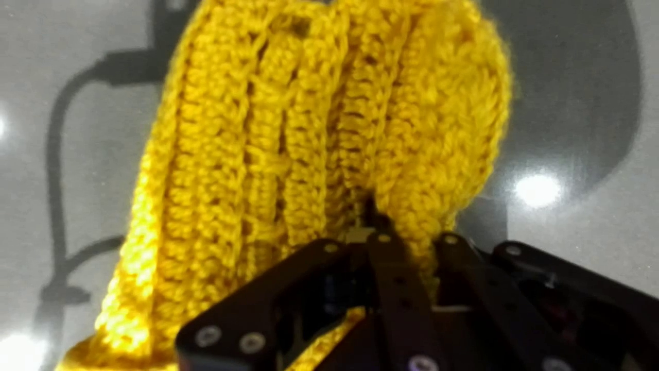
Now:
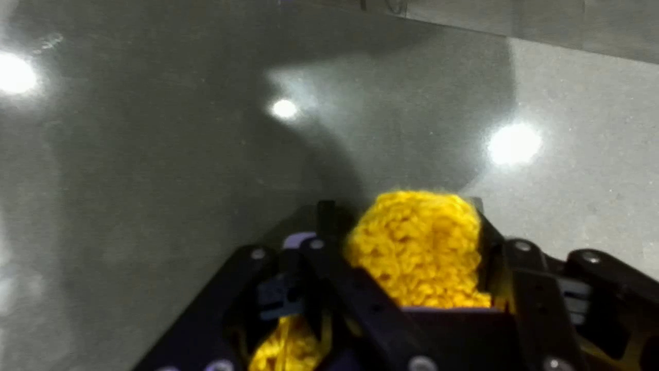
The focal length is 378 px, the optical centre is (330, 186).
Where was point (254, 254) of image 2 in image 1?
on the gripper
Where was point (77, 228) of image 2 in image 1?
out of view
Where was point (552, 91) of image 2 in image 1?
out of view
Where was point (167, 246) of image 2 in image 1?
out of view
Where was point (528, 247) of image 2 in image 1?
on the gripper
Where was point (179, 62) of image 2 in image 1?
out of view
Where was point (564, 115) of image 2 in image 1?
out of view
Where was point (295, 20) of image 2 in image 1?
out of view
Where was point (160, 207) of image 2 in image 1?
out of view
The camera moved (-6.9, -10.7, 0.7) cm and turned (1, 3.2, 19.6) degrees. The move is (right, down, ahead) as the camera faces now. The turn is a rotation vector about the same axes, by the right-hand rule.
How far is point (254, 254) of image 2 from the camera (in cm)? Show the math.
In image 1: it moves with the camera, so can't triangulate
Depth ~ 11.4 cm
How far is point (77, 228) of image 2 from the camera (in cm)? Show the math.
In image 1: out of view, so can't triangulate
Depth ~ 15.8 cm
